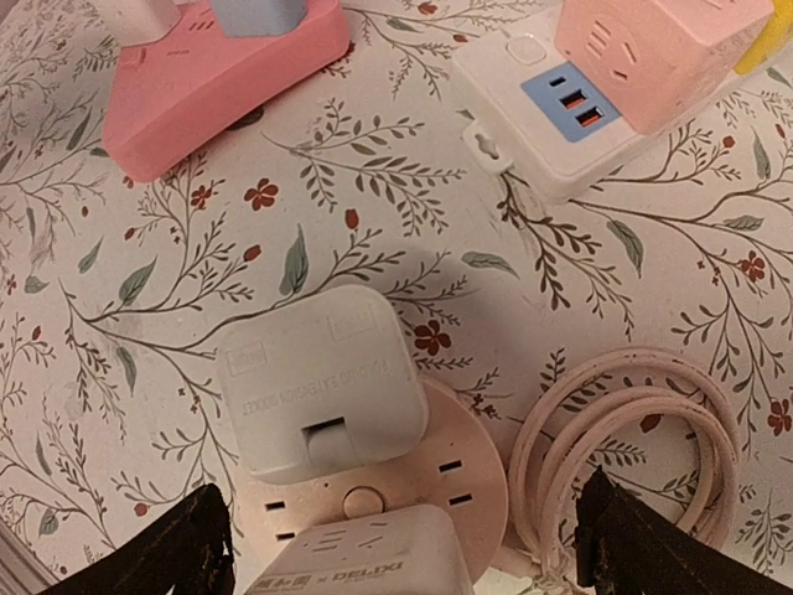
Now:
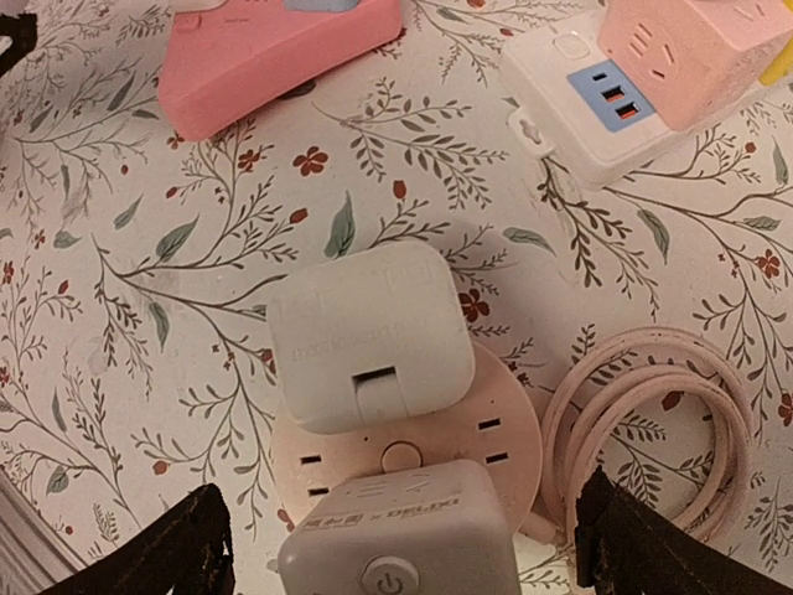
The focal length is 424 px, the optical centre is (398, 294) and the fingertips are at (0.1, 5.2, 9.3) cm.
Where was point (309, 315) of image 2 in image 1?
[256, 368]
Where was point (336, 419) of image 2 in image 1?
[290, 471]
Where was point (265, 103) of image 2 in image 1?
[212, 137]
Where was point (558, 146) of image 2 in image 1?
[516, 161]
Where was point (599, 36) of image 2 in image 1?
[555, 37]
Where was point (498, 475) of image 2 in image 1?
[462, 517]
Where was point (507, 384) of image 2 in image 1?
[467, 424]
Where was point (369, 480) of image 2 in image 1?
[331, 527]
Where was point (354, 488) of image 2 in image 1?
[314, 538]
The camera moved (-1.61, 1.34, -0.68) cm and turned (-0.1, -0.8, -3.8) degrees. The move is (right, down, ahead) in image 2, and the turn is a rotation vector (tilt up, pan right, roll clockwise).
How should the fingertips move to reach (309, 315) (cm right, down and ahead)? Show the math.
In image 1: (256, 368)
Lens distortion: too large to triangulate
Depth ≈ 13.6 cm
Right of the camera = (x - centre x) · depth / focal length = (309 - 398) · 13.6 / 424 = -2.9 cm
Down from the camera = (y - centre y) · depth / focal length = (315 - 294) · 13.6 / 424 = 0.7 cm
Offset = (right, down, depth) - fingertips = (-2.9, 0.7, 13.6) - (0.1, 5.2, 9.3) = (-3.0, -4.5, 4.3) cm
Is that point where the fingertips would close? no
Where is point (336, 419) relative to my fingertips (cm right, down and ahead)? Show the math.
In image 1: (290, 471)
Lens distortion: too large to triangulate
Depth ≈ 13.0 cm
Right of the camera ≈ -2.0 cm
Down from the camera ≈ 4.0 cm
Offset = (right, down, depth) - fingertips = (-2.0, 4.0, 13.0) - (0.1, 5.2, 9.3) = (-2.1, -1.2, 3.7) cm
Is that point where the fingertips would close? no
